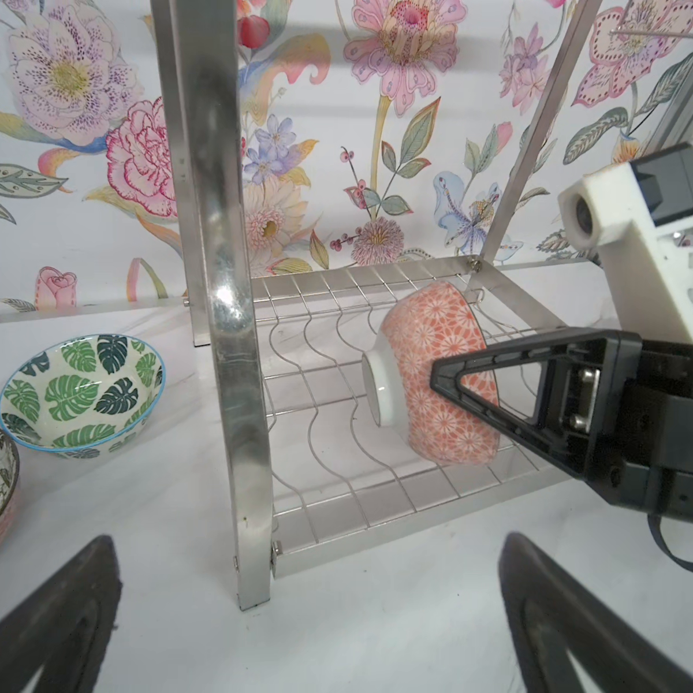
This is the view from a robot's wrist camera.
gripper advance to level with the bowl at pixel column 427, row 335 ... 12.6 cm
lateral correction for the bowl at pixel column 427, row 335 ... right
